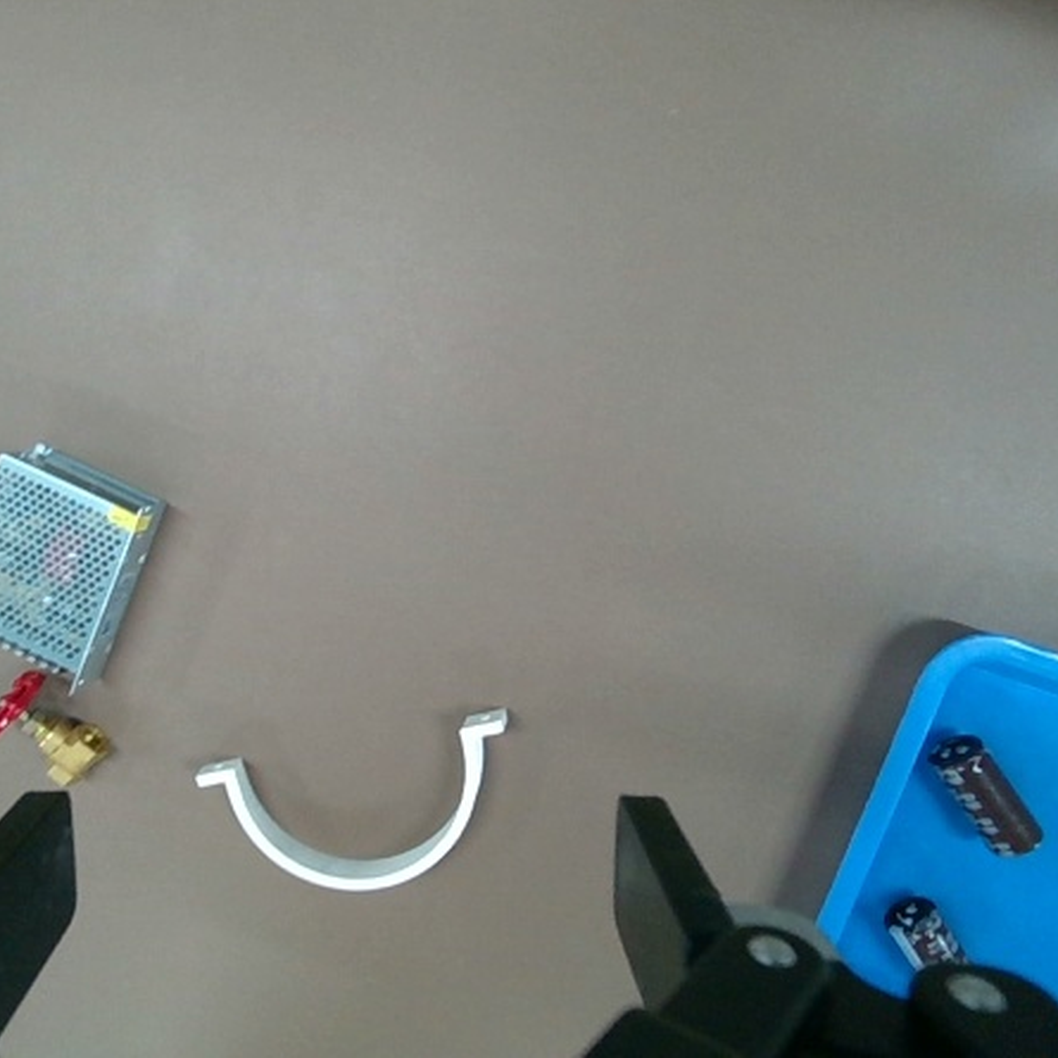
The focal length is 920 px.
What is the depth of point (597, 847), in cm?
56.5
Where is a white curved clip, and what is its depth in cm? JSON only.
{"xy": [324, 868], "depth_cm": 58.0}
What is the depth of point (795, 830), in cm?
54.5
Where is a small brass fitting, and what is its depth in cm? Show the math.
Pixel: (74, 747)
Opposite edges: (52, 713), (88, 772)
Span in the image = √((88 - 52)² + (772 - 713)²) = 69 px
Physical span ≈ 4.7 cm
Distance = focal length × physical span / span in the image = 920 × 4.7 / 69 = 62.7 cm
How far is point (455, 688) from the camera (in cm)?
57.2
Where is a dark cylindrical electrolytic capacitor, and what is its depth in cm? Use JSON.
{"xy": [961, 761], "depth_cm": 49.6}
